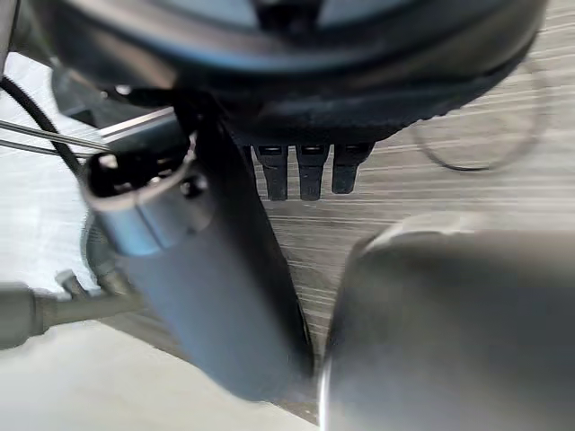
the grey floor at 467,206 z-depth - 554 millimetres.
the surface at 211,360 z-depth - 61 millimetres.
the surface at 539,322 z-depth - 72 millimetres.
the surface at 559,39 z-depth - 503 millimetres.
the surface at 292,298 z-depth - 72 millimetres.
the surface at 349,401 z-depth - 80 millimetres.
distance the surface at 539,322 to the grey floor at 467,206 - 568 millimetres.
